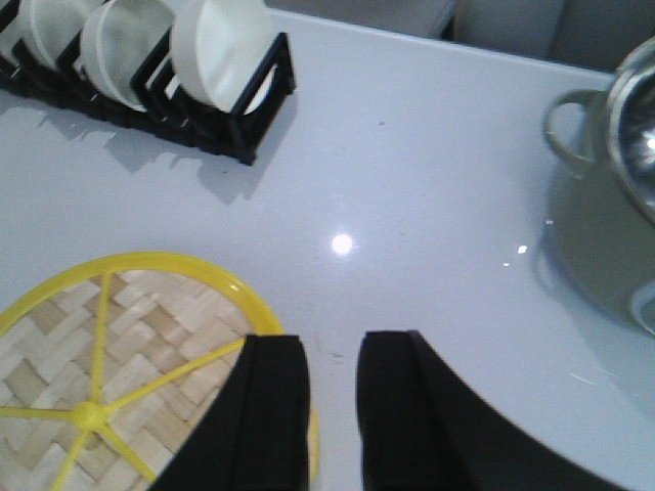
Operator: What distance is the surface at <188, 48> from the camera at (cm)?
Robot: The range from the camera to the surface at <188, 48> is 46 centimetres.
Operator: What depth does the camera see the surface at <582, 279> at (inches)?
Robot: From where the picture was taken, the surface at <582, 279> is about 17 inches away.
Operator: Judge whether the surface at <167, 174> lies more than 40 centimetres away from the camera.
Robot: Yes.
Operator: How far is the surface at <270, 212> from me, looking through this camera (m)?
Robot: The surface at <270, 212> appears at a camera distance of 0.52 metres.
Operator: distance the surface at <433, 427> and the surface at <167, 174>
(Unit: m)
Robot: Between the surface at <433, 427> and the surface at <167, 174>, the distance is 0.51 metres.
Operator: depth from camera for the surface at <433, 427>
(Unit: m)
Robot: The surface at <433, 427> lies at roughly 0.08 metres from the camera.
